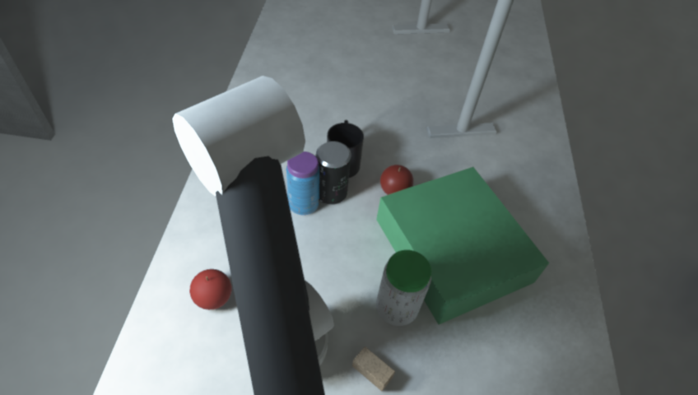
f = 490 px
Question: Would you say the jar at (403, 287) is behind the can at (333, 172), depth-wise, from the camera's view? Yes or no?
Answer: no

Question: Need depth of the box at (373, 369) from the camera. (in millimetres) Tell me briefly.
Answer: Roughly 770 millimetres.

Question: Compared with the spot at (362, 2), is the spot at (389, 235) farther from the camera? Yes or no?
Answer: no

Question: How long would a straight line from the can at (333, 172) to the box at (373, 369) be in millimetres? Answer in a sentence.
Answer: I'd say 352 millimetres.

Question: How far away does the spot at (398, 277) sit from the point where this was shot in millimetres? Answer in a sentence.
Answer: The spot at (398, 277) sits about 751 millimetres away.

